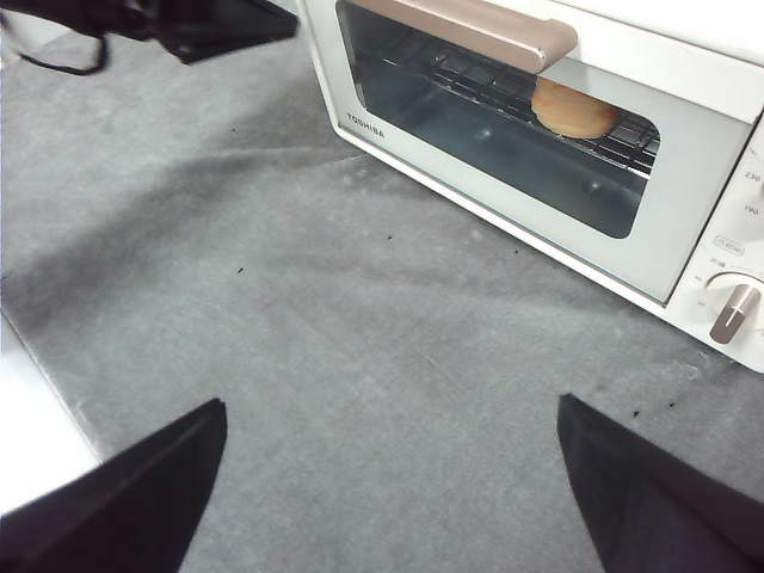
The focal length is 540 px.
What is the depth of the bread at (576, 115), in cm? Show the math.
True size ≈ 4.9 cm
Endpoints: (533, 98), (609, 129)
Apparent size = sqrt((609 - 533)^2 + (129 - 98)^2) = 82 px
Depth = focal length * true size / apparent size = 540 * 4.9 / 82 = 32.3 cm
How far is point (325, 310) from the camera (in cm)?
40.4
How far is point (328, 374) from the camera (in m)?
0.37
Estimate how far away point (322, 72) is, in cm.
43.2
